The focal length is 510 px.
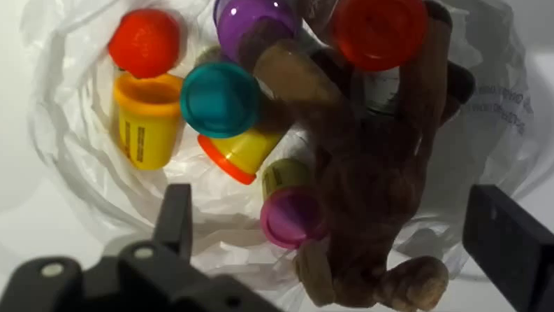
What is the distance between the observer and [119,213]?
1.073ft

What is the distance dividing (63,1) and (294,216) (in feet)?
0.65

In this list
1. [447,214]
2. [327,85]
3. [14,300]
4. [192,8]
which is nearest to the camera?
[14,300]

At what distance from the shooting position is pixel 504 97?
1.157 feet

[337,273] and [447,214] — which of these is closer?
[337,273]

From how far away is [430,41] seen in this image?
0.824ft

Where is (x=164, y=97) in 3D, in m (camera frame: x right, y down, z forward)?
(-0.074, -0.038, 0.331)

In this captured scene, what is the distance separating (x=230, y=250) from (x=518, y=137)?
0.20 metres

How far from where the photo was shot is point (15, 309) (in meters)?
0.09

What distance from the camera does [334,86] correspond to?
0.25 meters

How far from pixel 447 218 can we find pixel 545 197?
0.425ft

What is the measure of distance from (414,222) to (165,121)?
0.624ft

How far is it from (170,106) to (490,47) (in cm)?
21.6

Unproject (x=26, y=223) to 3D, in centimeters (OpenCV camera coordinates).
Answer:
(-20.6, 5.5, 40.7)

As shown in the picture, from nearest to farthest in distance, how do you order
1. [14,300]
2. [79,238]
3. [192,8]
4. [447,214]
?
[14,300] < [192,8] < [447,214] < [79,238]

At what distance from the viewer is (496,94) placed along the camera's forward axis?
35.9 centimetres

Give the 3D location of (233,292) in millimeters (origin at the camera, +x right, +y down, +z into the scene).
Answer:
(-8, 25, 95)

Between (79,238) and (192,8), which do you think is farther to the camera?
(79,238)

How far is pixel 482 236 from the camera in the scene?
15.7 centimetres

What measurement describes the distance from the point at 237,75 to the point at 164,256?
8.21 inches

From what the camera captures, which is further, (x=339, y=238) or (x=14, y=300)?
(x=339, y=238)

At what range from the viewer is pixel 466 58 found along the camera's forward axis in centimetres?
36.5

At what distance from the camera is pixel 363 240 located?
0.25 metres
